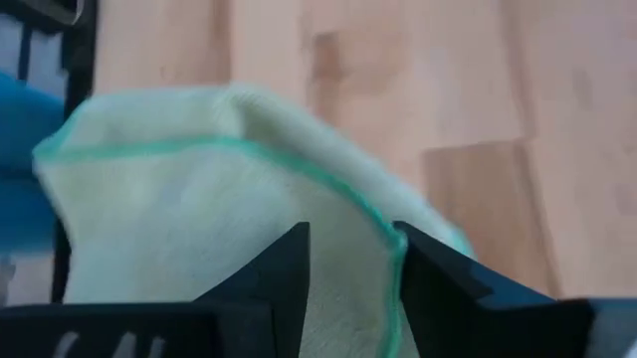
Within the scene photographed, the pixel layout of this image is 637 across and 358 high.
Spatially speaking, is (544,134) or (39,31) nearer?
(544,134)

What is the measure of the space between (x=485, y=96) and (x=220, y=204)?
11.5 cm

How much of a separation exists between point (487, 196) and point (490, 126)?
0.090 feet

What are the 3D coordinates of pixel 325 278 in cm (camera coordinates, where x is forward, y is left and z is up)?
(11.9, -0.1, -3.6)

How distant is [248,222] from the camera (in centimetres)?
12.9

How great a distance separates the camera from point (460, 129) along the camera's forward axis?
129 millimetres

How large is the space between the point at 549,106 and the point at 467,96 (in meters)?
0.030

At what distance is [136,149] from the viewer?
147 millimetres

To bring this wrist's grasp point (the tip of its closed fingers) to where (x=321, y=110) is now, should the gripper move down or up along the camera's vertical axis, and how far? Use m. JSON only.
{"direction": "up", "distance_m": 0.050}

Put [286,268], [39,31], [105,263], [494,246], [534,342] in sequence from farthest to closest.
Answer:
1. [39,31]
2. [105,263]
3. [494,246]
4. [286,268]
5. [534,342]

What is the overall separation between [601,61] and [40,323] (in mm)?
168

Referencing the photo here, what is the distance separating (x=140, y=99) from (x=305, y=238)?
112 mm

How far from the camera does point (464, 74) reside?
131 mm

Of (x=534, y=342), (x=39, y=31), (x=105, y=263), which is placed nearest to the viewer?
(x=534, y=342)

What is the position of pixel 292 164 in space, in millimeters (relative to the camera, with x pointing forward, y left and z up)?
(130, 13, 6)

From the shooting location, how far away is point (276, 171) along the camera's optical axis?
0.428 ft

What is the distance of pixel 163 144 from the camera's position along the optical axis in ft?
0.473

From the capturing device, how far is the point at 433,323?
0.075 m

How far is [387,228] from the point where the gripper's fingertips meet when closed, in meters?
0.013

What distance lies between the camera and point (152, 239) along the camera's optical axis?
0.457 ft

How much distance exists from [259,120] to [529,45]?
112mm

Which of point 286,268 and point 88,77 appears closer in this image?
point 286,268

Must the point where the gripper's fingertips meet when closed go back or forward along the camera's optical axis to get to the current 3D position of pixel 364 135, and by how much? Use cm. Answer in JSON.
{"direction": "forward", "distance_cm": 3.1}

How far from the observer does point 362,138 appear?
140mm

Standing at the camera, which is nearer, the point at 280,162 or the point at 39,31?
the point at 280,162

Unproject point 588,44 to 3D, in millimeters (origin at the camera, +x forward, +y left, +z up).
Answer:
(120, -99, 51)

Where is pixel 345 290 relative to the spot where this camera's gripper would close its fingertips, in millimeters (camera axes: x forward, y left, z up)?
(7, 3, -21)
